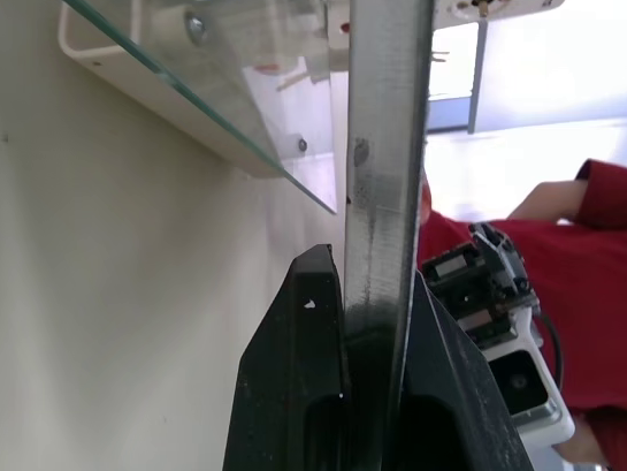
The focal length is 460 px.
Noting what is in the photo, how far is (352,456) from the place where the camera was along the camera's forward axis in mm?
65

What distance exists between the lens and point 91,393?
127mm

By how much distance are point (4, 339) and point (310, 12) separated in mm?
245

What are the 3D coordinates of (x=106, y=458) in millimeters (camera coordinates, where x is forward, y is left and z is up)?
(131, 60, -65)

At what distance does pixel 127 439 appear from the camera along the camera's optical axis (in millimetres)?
140

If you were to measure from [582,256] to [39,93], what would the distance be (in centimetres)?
93.4

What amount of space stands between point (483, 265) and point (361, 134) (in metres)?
0.23

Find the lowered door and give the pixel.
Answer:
[182,61]

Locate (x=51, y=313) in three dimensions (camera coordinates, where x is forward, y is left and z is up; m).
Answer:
(0.115, 0.067, -0.020)

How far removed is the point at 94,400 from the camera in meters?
0.13

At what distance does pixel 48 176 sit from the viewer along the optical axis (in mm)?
115

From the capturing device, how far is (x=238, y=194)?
0.749 feet

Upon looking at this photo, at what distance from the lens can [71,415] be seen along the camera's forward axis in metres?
0.12

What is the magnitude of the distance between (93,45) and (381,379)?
0.11 m

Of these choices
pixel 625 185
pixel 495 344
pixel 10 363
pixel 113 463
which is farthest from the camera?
pixel 625 185

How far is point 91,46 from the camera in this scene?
0.12 metres

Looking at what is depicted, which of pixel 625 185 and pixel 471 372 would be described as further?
pixel 625 185

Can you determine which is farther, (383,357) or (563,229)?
(563,229)
